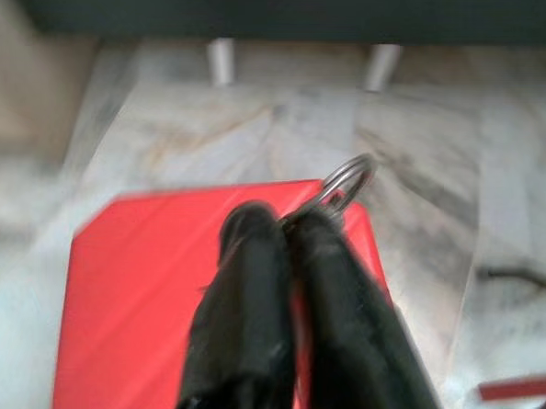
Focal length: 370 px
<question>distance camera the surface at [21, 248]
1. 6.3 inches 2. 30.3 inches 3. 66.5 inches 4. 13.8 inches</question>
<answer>2. 30.3 inches</answer>
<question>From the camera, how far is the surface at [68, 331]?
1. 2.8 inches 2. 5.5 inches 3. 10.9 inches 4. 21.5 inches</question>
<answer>3. 10.9 inches</answer>
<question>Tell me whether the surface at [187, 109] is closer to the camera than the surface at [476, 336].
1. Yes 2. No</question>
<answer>2. No</answer>
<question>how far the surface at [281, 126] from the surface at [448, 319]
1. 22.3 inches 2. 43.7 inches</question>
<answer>1. 22.3 inches</answer>
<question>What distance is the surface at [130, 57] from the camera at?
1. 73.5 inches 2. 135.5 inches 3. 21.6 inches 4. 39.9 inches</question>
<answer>4. 39.9 inches</answer>
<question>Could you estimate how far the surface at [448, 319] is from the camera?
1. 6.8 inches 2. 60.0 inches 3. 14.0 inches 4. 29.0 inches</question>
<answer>4. 29.0 inches</answer>
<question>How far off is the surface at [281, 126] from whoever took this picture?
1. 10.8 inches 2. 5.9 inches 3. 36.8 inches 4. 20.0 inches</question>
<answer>3. 36.8 inches</answer>
